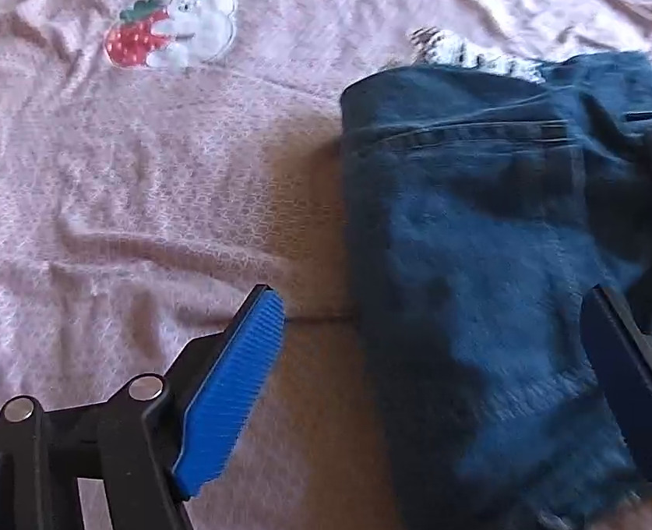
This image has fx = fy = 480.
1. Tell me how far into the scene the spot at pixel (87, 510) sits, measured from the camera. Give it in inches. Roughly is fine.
6in
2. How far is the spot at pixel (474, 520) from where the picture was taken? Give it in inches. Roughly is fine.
5in
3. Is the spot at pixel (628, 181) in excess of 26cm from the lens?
nope
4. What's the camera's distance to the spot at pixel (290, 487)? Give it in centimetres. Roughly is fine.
15cm
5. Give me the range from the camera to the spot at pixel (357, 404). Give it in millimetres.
166mm
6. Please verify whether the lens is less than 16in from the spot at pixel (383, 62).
yep
